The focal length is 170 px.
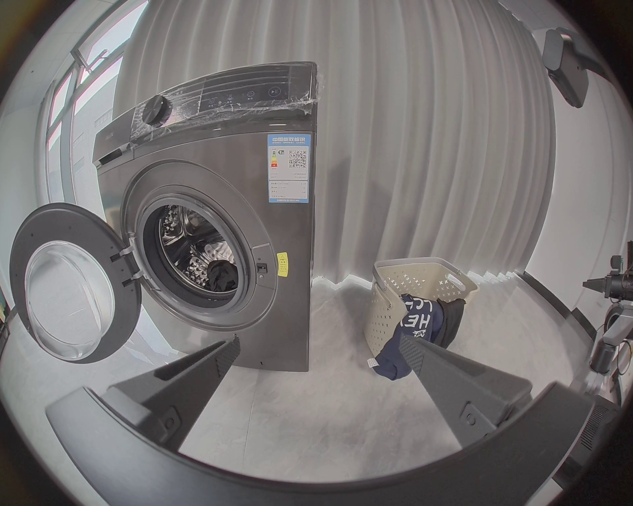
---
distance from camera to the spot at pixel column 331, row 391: 49.8 centimeters
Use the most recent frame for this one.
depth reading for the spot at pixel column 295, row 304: 38.2 centimeters
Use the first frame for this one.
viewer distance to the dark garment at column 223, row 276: 50.7 centimeters
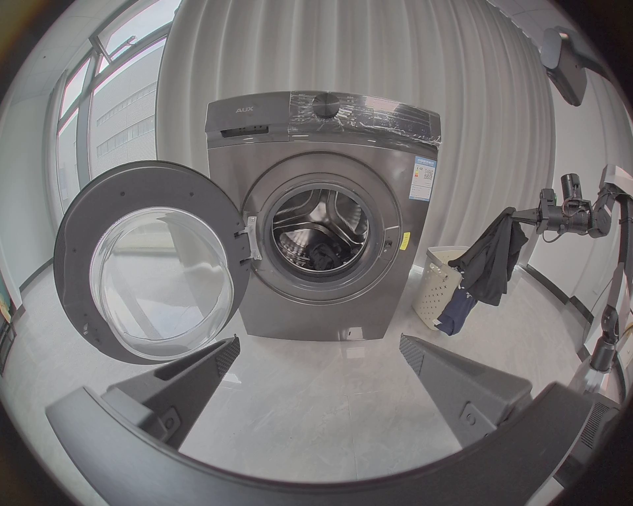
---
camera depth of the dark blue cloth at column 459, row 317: 53.8 centimeters
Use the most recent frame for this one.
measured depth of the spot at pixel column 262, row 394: 46.8 centimeters
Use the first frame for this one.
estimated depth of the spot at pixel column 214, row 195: 27.7 centimeters
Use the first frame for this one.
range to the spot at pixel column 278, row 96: 19.3 centimeters
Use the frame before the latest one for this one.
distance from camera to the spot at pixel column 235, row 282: 50.1 centimeters
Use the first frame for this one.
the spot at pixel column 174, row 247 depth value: 53.3 centimeters
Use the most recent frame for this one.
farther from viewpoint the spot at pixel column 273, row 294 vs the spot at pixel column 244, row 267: the spot at pixel column 273, row 294
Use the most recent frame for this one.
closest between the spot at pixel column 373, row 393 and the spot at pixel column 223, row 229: the spot at pixel column 223, row 229
